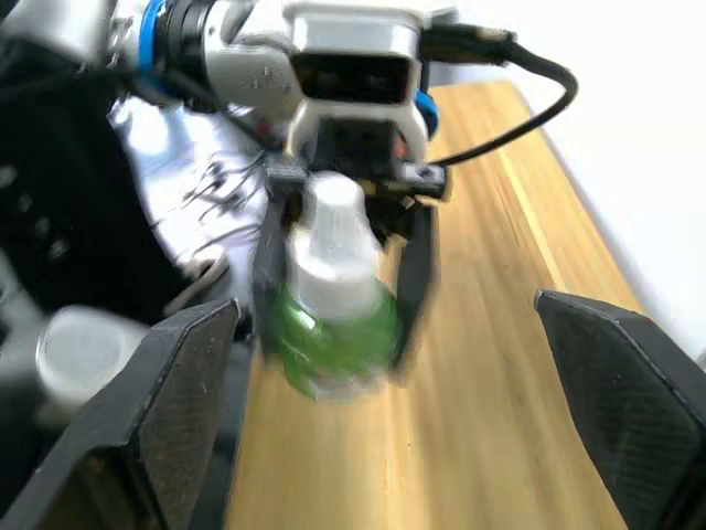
Q1. From the camera's point of view, which is nearer: point (273, 253) or the bottle at (332, 315)?
A1. the bottle at (332, 315)

Q2. Which one is closer up, point (616, 436) or point (340, 467)?
A2. point (616, 436)

Q3. From the camera's point of view, which is nearer: point (628, 396) or point (328, 499)?
A3. point (628, 396)

Q4. Depth to point (611, 370), please. Round it.
A4. about 7cm

Q5. From this vantage point, how far off is point (164, 358)? Round it.
A5. about 7cm

